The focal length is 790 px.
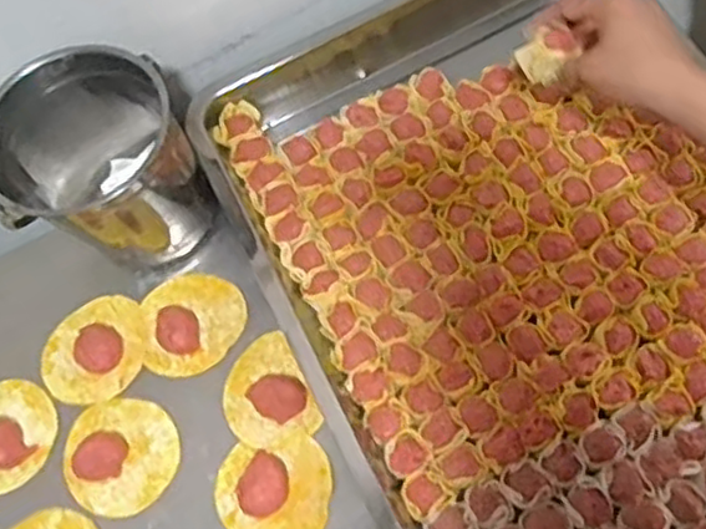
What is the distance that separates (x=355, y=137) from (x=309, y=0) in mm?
127

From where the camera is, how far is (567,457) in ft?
1.69

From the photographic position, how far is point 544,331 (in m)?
0.55

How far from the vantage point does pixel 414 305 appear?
0.58 meters

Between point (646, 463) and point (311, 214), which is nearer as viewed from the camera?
point (646, 463)

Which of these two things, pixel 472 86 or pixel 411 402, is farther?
pixel 472 86

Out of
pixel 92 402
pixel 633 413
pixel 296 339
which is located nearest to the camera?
pixel 633 413

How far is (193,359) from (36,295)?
0.503 feet

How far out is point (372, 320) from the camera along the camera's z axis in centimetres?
57.9

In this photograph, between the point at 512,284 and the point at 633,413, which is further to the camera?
the point at 512,284

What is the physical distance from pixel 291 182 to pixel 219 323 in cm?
12.3

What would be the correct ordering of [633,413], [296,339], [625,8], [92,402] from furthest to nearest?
[92,402] > [296,339] > [633,413] > [625,8]

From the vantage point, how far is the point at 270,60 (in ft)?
2.27

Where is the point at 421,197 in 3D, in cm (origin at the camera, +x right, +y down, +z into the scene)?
(5.5, -5.2, 60.7)

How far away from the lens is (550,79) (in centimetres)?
51.5

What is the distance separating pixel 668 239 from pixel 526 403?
0.534 ft

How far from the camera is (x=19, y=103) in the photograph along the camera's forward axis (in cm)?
60.2

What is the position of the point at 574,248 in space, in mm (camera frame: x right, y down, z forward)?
(166, -12, 568)

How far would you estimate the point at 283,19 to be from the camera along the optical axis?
26.54 inches

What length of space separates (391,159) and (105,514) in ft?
1.09

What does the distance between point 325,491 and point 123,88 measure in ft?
1.05

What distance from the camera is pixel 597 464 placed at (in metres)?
0.51

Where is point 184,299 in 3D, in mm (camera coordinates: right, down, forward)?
(-127, 27, 643)
